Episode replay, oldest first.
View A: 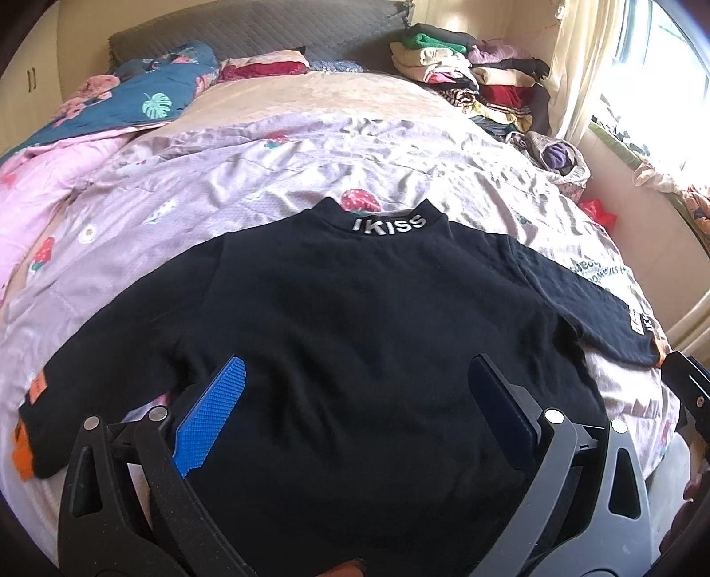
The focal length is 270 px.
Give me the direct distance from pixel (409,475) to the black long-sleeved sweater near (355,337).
Around 12.1 centimetres.

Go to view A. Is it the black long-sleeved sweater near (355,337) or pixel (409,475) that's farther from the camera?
The black long-sleeved sweater near (355,337) is farther.

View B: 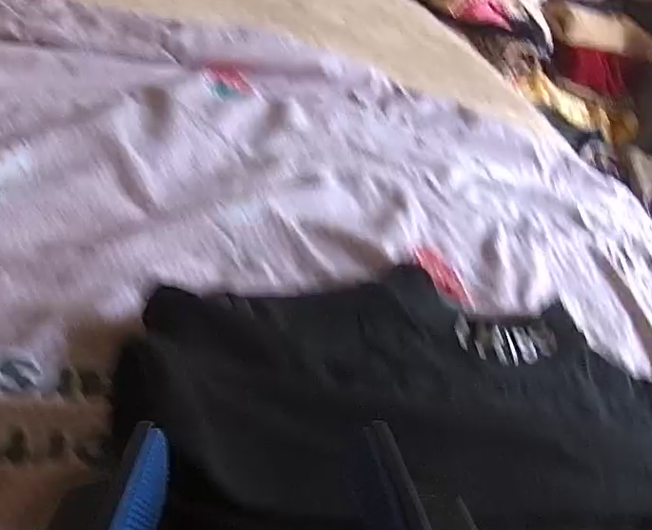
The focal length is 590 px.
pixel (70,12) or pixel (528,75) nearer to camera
It's pixel (70,12).

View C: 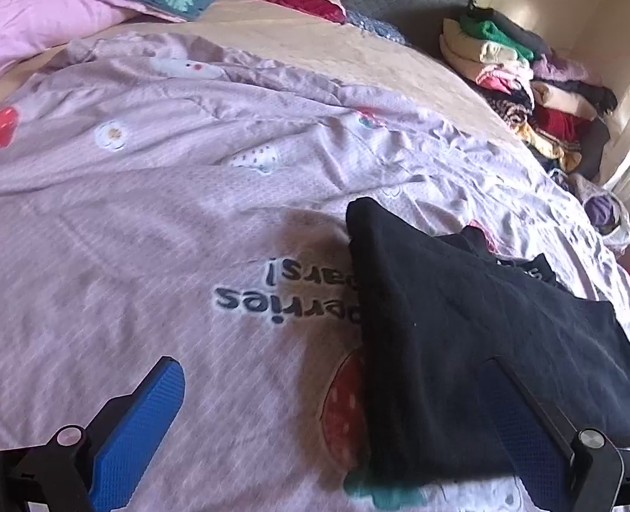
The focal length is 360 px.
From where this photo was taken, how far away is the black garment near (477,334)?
Depth: 25.5 centimetres.

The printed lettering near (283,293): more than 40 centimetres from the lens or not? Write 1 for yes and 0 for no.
0

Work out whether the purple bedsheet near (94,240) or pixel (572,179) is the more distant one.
The more distant is pixel (572,179).

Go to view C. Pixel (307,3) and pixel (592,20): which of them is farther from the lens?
I'd go with pixel (592,20).

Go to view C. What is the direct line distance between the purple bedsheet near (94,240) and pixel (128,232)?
Around 2.5 centimetres.

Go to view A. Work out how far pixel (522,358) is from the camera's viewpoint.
The camera is 22.8 centimetres from pixel (522,358).

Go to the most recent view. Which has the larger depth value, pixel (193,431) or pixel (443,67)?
Pixel (443,67) is further away.

